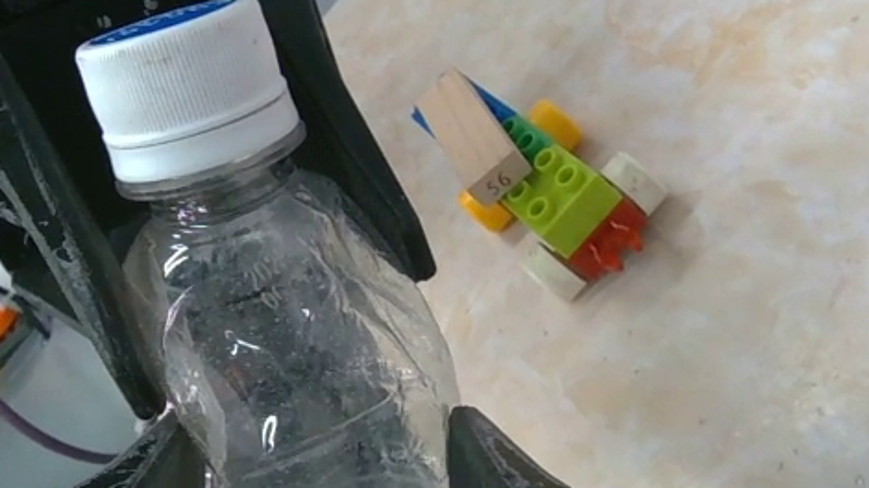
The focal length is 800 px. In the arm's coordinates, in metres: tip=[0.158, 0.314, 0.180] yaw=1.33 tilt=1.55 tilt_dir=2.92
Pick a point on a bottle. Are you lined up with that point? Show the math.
Bottle: at (294, 337)
Going straight down, the gripper lands at: (330, 424)
Gap right in the image ~ 0.017 m (measured in the arm's xy plane; from this camera angle, the point appears left of the landing spot)
Gap up in the image ~ -0.003 m
Image right, in the arm's axes = (cos(yaw), sin(yaw)) = (cos(1.33), sin(1.33)) = (0.238, 0.971)
Image up, in the arm's axes = (-sin(yaw), cos(yaw)) = (-0.971, 0.238)
Move = gap right * image right + gap up * image up = 0.017 * (0.238, 0.971) + (-0.003) * (-0.971, 0.238) = (0.007, 0.016) m
New position = tip + move = (0.158, 0.314) + (0.007, 0.016) = (0.165, 0.330) m
Length of the move = sqrt(0.007**2 + 0.016**2) = 0.017 m
Lined up (within 0.02 m)? 0.017 < 0.02, so yes
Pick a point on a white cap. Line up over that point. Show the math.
White cap: at (180, 73)
Going straight down, the gripper lands at: (330, 424)
Gap right in the image ~ 0.027 m (measured in the arm's xy plane; from this camera angle, the point appears left of the landing spot)
Gap up in the image ~ 0.022 m
Image right, in the arm's axes = (cos(yaw), sin(yaw)) = (cos(1.33), sin(1.33)) = (0.238, 0.971)
Image up, in the arm's axes = (-sin(yaw), cos(yaw)) = (-0.971, 0.238)
Move = gap right * image right + gap up * image up = 0.027 * (0.238, 0.971) + 0.022 * (-0.971, 0.238) = (-0.015, 0.031) m
New position = tip + move = (0.158, 0.314) + (-0.015, 0.031) = (0.143, 0.345) m
Length of the move = sqrt((-0.015)**2 + 0.031**2) = 0.034 m
Lined up before moving (within 0.02 m)? 0.034 >= 0.02, so no
